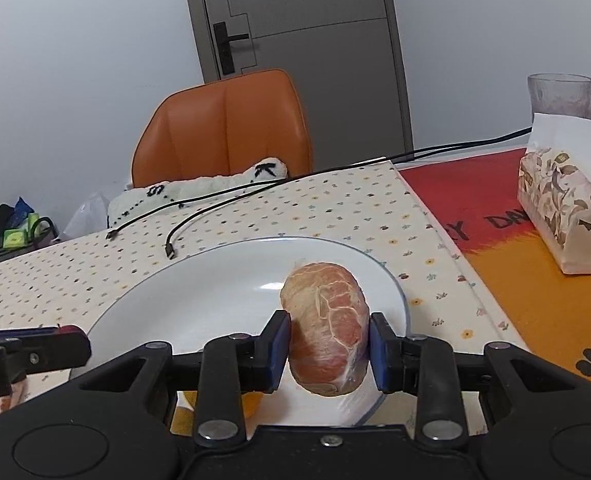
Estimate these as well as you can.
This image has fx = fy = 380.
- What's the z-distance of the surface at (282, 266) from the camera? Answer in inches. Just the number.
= 11.2
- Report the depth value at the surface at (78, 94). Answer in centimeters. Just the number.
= 150.9
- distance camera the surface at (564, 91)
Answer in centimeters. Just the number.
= 28.5
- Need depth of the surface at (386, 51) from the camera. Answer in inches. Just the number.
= 61.1
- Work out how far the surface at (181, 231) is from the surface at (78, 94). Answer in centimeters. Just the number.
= 153.2
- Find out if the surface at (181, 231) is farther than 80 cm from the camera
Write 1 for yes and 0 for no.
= 0
